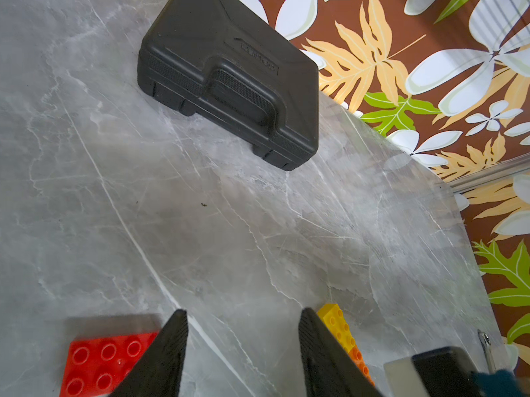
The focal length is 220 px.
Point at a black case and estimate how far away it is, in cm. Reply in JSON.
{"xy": [219, 68], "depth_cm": 25.4}
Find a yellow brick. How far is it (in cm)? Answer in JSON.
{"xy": [329, 313], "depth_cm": 26.7}
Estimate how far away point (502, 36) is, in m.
0.397
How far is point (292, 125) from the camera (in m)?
0.278
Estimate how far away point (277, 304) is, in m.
0.257
